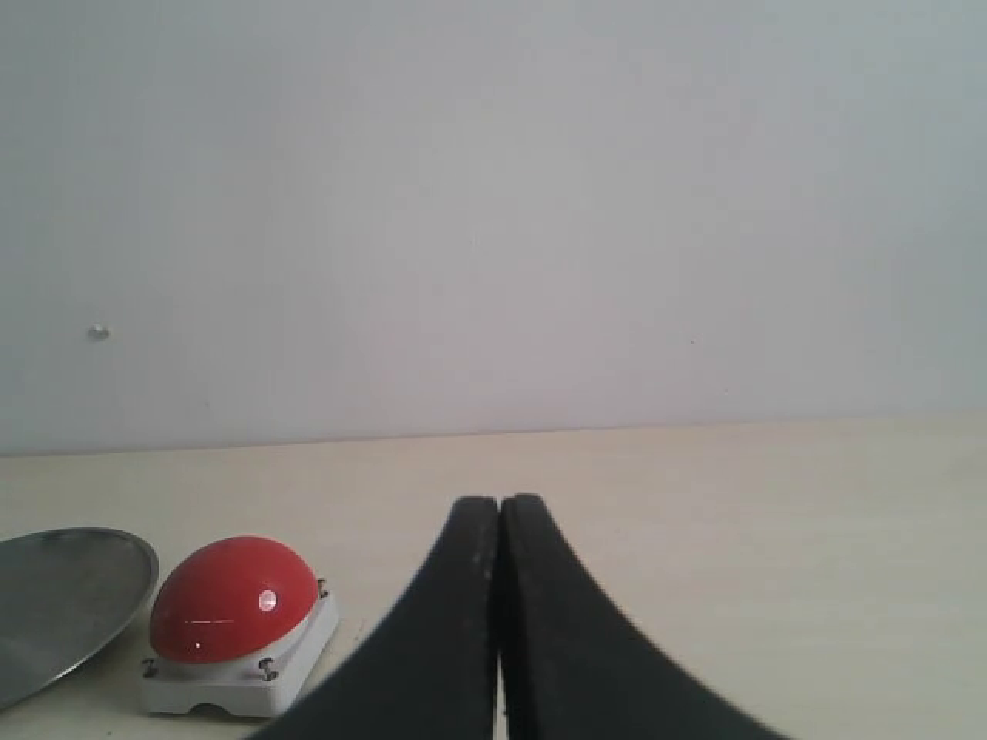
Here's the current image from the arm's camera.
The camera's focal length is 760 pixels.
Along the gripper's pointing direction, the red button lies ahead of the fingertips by 0.233 meters.
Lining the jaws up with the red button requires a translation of 0.131 meters left and 0.193 meters down.
